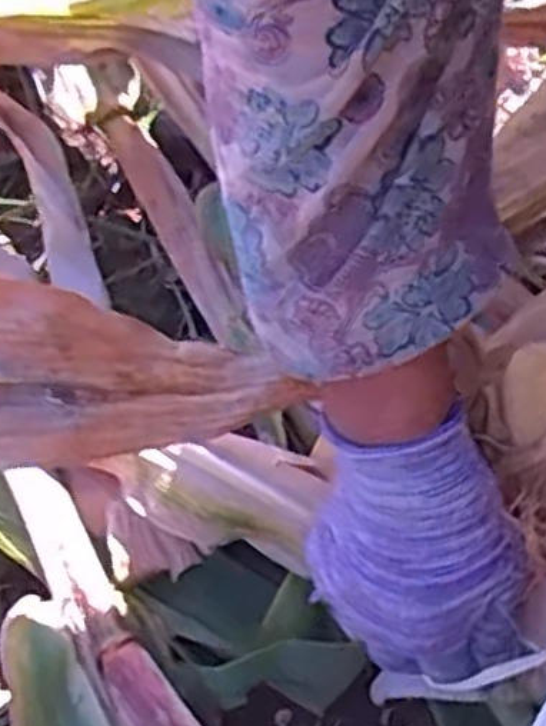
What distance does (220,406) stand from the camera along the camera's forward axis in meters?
0.41

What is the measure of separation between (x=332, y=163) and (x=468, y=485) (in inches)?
5.27

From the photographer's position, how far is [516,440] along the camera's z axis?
39.1 cm

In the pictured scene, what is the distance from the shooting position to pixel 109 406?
37.3cm

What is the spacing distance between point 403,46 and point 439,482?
15.5cm

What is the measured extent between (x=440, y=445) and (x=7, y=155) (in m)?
0.54

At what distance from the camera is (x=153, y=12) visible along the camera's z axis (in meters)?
0.55

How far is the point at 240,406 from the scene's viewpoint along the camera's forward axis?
16.32 inches

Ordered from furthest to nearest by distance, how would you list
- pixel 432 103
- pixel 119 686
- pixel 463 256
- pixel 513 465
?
1. pixel 119 686
2. pixel 513 465
3. pixel 463 256
4. pixel 432 103

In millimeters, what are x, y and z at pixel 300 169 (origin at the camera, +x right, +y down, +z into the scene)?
(9, -60, 312)

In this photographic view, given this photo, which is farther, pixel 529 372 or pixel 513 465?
pixel 513 465

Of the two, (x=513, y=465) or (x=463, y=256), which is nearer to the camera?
(x=463, y=256)

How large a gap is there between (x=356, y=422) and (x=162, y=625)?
22.6 centimetres

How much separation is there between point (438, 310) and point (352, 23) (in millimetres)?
97

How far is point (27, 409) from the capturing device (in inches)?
13.85

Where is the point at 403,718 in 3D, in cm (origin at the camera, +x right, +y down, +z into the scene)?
(7.1, 19.4, 50.6)

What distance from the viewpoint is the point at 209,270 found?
0.61m

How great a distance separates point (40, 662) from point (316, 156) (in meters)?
0.31

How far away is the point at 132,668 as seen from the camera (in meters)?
0.47

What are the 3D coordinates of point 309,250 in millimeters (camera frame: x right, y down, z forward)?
(12, -37, 326)

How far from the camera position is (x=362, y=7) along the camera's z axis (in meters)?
0.28

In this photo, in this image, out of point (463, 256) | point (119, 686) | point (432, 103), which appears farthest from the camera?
point (119, 686)
